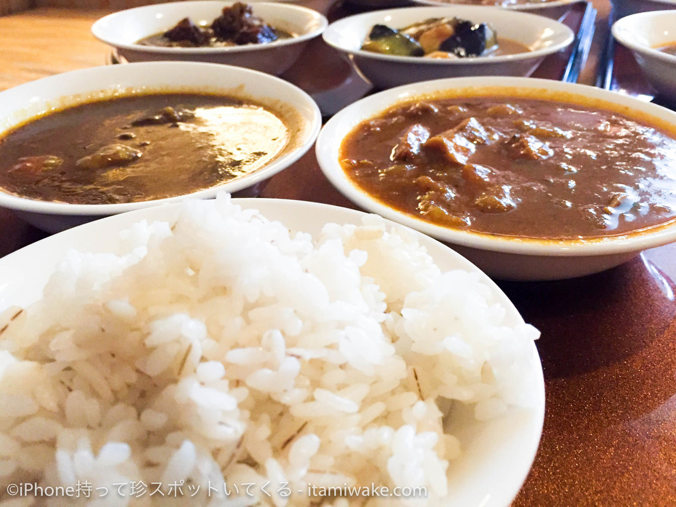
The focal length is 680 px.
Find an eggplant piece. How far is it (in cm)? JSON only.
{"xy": [391, 43], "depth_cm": 40.0}
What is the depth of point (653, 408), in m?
0.225
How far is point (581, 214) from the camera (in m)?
0.261
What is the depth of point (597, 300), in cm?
25.5
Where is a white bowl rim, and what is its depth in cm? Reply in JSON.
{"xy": [455, 61], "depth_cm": 35.2}
